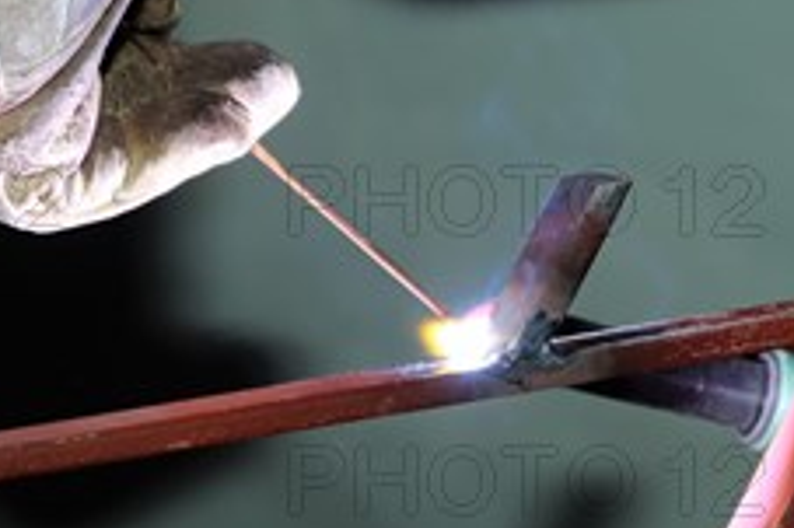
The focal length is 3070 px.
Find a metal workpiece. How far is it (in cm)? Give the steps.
Location: (554, 267)
Edges: (501, 368), (603, 173)
Span in the image = √((603 - 501)² + (368 - 173)²) = 220 px
Real span ≈ 6.8 cm
Distance = focal length × real span / span in the image = 3070 × 6.8 / 220 = 94.9 cm
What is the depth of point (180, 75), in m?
1.063
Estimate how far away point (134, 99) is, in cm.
104.9
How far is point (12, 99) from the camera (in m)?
0.965
